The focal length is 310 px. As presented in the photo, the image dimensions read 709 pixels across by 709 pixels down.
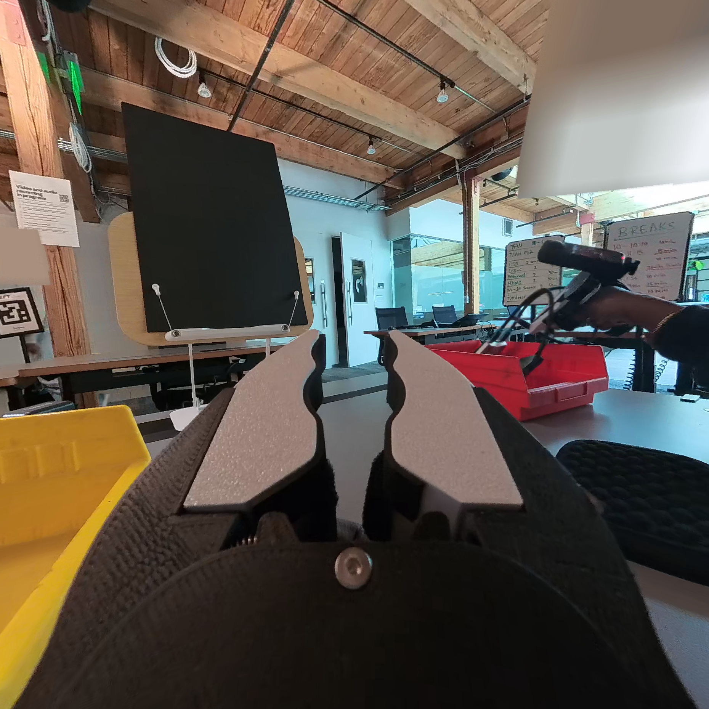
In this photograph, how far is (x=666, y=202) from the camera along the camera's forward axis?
15.545 feet

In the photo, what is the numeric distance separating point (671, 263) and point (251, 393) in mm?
1660

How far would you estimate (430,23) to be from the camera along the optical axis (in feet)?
9.015

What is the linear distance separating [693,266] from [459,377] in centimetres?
672.9

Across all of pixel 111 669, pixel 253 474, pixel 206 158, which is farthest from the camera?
pixel 206 158

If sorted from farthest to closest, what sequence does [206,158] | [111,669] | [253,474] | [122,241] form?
[206,158]
[122,241]
[253,474]
[111,669]

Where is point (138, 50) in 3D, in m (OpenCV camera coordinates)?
(-2.000, -2.808, 2.875)

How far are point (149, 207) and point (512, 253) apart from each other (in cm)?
155.6

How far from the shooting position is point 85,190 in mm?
4418

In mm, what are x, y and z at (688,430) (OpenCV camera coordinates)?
(446, 102, 405)

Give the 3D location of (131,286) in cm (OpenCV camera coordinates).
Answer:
(-36.7, -11.1, 50.9)

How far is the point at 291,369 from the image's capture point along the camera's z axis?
0.333 feet

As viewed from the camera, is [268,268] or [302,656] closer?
[302,656]

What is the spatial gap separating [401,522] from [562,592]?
0.183 metres

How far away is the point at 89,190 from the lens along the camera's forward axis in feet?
14.706

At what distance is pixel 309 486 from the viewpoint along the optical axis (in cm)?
7.0

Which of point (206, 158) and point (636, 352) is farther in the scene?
point (636, 352)

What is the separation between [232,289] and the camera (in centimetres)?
58.7

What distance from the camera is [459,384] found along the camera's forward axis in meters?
0.094

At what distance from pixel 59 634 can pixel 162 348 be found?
242.5 cm

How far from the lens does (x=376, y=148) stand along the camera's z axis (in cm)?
442.4

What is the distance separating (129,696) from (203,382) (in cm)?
192.7

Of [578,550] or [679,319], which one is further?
[679,319]
